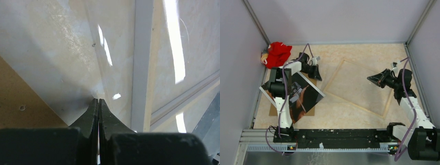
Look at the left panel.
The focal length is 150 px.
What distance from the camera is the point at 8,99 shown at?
0.313 ft

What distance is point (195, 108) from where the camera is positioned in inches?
15.19

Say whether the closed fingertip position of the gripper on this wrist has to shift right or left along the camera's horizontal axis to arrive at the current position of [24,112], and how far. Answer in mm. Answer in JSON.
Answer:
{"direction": "left", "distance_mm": 52}

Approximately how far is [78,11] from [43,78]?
0.192ft

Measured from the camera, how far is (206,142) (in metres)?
0.579

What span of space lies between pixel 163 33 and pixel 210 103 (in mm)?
390

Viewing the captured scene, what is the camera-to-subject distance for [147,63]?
16.3 cm

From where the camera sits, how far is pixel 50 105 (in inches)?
4.75

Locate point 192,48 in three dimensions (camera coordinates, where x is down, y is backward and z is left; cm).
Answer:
(-6.1, -27.0, -14.4)

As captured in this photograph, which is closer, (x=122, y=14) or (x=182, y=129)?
(x=122, y=14)

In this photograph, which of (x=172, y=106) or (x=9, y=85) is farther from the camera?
(x=172, y=106)

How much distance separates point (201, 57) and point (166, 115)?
14.5 cm

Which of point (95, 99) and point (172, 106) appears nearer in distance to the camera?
point (95, 99)

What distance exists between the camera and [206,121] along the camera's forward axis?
497 millimetres

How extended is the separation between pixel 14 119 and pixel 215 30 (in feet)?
1.264

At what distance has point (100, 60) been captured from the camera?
5.62 inches

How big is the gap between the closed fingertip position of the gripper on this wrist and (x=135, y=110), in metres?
0.066

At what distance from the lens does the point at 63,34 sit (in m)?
0.111

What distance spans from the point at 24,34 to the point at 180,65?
9.54 inches

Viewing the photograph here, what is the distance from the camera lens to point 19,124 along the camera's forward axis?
0.345ft

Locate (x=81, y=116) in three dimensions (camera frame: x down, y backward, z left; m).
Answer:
(0.022, -0.094, 0.018)

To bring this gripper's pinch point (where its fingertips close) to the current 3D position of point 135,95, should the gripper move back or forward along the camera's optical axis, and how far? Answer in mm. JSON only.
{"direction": "forward", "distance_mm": 39}

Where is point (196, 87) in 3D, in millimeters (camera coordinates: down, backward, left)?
(11, -338, -189)

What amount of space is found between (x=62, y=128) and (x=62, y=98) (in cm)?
9.8

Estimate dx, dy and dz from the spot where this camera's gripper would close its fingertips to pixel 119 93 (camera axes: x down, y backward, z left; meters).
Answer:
(-0.007, -0.026, -0.022)

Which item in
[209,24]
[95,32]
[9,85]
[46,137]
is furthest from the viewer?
[209,24]

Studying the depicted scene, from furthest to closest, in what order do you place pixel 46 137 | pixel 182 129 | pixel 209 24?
pixel 182 129
pixel 209 24
pixel 46 137
